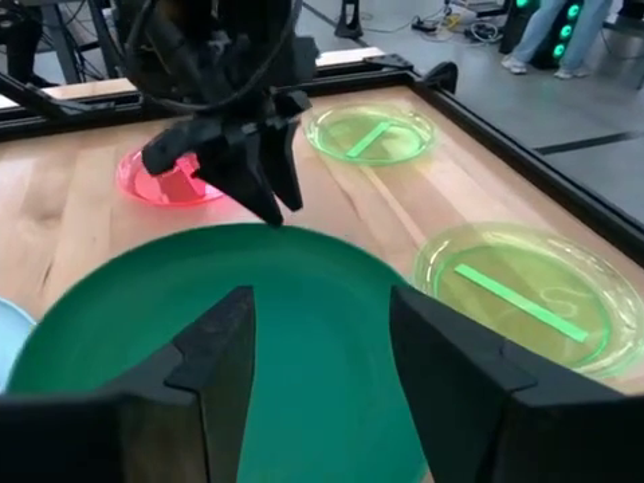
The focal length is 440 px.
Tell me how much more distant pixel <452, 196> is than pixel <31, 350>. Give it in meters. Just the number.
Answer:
0.207
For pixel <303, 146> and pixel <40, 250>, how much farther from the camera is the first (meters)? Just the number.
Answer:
0.152
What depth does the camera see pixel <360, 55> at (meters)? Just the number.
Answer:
0.740
